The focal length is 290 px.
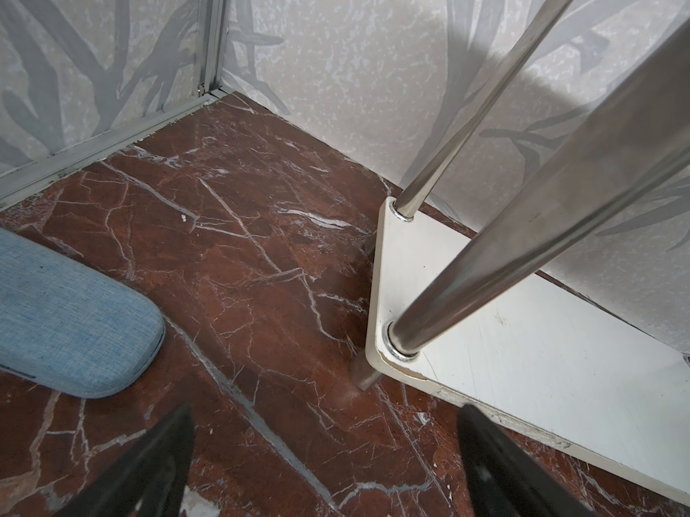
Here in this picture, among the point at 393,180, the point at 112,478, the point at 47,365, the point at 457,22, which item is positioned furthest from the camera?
the point at 393,180

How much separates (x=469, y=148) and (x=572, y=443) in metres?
0.412

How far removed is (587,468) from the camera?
314 millimetres

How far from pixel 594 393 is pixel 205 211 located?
16.08 inches

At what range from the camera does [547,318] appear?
0.330m

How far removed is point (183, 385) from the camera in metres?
0.192

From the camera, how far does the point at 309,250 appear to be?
32.5cm

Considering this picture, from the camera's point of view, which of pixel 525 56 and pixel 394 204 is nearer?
pixel 525 56

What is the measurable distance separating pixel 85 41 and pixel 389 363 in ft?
1.399

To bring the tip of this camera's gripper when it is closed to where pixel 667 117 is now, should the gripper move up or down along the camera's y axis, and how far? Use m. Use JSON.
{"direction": "up", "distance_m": 0.093}

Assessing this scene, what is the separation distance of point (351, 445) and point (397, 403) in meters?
0.058

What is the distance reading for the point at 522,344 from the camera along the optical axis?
279 mm

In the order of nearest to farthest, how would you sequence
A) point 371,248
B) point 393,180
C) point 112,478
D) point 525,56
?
point 112,478 < point 525,56 < point 371,248 < point 393,180

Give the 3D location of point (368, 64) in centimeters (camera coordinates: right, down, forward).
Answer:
(3.6, -28.6, 45.7)

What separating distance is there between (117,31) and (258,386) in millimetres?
406

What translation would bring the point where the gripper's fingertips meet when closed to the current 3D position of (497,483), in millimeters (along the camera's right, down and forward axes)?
(45, 3, -18)

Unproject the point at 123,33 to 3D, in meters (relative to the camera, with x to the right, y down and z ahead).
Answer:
(-0.264, -0.251, 0.328)

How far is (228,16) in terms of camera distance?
1.471ft

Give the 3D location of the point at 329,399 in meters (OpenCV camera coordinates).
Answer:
(-0.013, 0.106, 0.234)

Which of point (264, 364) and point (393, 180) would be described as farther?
point (393, 180)

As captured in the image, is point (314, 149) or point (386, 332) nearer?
point (386, 332)

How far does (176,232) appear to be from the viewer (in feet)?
0.858

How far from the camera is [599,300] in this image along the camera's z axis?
2.044ft

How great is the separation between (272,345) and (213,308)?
0.057 metres

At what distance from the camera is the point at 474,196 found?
551 millimetres

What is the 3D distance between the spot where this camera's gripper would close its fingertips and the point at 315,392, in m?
0.147

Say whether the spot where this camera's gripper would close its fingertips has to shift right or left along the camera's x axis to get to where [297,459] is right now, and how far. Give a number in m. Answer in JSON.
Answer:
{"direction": "left", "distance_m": 0.027}
